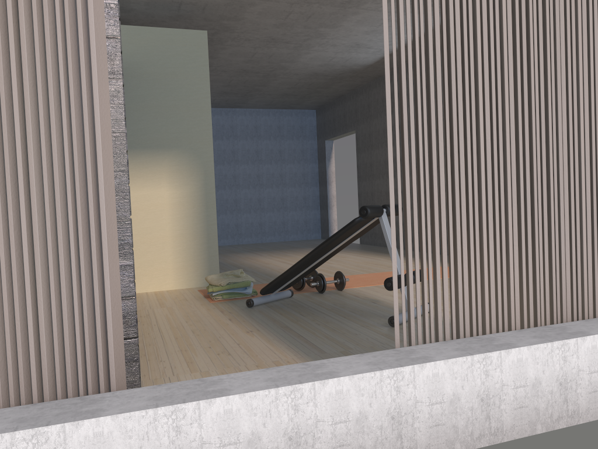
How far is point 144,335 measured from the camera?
323 cm

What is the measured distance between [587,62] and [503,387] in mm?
1366

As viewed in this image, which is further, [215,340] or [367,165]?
[367,165]

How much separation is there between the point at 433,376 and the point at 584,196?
1.05 metres

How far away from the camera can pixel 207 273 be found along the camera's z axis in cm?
514

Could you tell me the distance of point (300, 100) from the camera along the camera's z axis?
1004 cm

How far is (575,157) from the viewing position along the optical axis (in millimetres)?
2087

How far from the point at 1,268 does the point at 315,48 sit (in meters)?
5.85

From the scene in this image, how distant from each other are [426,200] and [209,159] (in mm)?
3551

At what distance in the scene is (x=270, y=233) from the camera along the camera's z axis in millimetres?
10818

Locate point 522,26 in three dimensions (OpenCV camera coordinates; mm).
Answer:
(857, -758, 1987)

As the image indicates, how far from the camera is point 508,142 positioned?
6.46 feet

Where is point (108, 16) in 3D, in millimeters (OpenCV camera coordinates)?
(-724, -791, 1967)

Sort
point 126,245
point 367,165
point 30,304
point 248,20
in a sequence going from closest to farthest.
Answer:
1. point 30,304
2. point 126,245
3. point 248,20
4. point 367,165

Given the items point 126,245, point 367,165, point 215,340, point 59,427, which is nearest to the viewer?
point 59,427

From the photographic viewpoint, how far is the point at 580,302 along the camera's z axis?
83.0 inches

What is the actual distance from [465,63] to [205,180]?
3565mm

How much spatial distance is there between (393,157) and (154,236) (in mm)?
4415

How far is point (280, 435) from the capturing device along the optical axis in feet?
4.84

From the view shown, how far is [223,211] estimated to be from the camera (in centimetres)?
1049

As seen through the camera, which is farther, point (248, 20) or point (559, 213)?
point (248, 20)

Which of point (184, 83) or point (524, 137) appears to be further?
point (184, 83)

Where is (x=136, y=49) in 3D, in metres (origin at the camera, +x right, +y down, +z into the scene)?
(-1.52, -1.64, 4.87)
